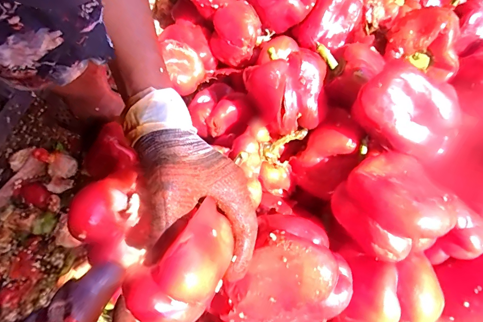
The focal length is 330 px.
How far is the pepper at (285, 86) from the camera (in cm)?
39.0
